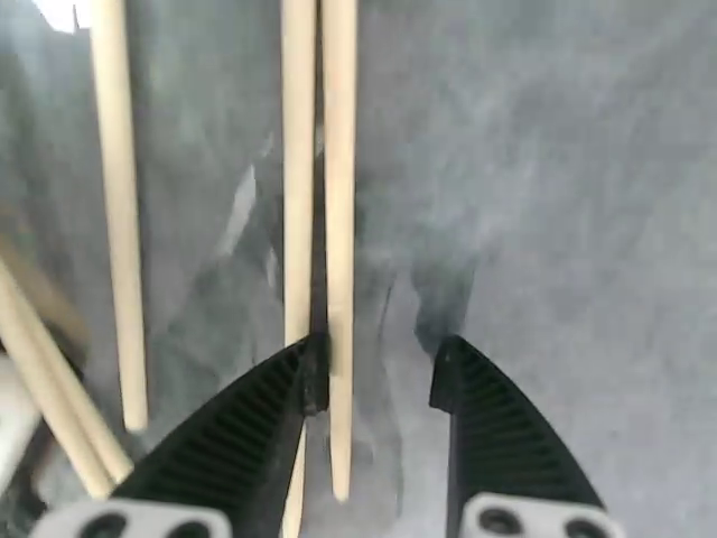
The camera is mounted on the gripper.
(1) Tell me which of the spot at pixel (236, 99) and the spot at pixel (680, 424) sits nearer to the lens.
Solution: the spot at pixel (236, 99)
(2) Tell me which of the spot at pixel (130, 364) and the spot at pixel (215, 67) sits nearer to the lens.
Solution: the spot at pixel (215, 67)
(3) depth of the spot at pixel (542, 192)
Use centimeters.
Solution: 10 cm
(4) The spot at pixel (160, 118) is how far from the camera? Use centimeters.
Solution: 10 cm
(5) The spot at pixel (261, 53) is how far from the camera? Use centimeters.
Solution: 9 cm
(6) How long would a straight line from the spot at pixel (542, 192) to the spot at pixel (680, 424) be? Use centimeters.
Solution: 8 cm
